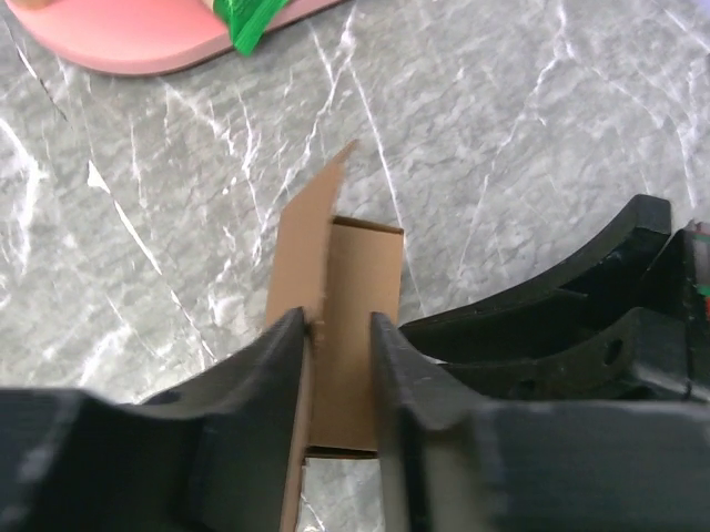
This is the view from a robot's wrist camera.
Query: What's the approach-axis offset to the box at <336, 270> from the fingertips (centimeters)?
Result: I'd say 5.2 cm.
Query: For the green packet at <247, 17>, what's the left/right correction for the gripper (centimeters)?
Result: It's 7.3 cm to the left.
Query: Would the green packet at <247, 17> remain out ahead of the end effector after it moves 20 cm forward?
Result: yes
